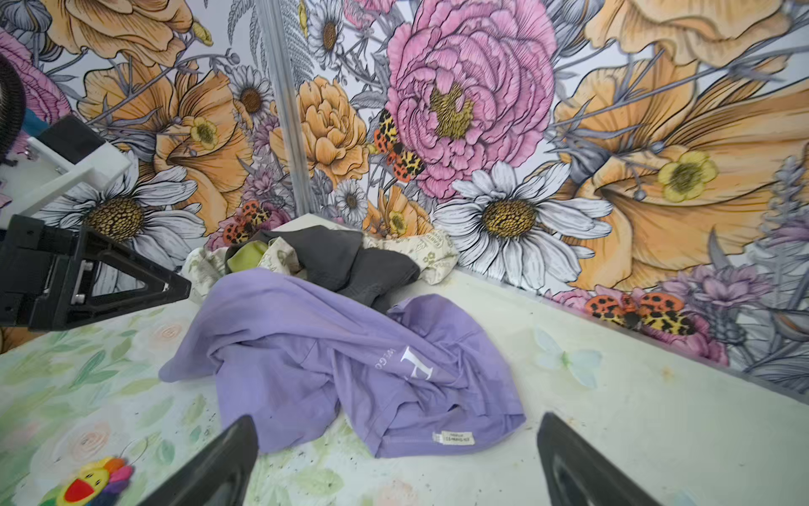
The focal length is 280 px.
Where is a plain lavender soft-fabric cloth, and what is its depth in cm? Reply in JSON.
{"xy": [301, 352], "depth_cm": 34.8}
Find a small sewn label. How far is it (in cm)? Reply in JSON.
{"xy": [448, 438], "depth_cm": 36.4}
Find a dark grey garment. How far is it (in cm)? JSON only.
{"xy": [360, 273], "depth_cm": 52.1}
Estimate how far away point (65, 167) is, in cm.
20.9
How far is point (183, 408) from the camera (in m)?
0.397
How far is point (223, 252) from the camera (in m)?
0.561
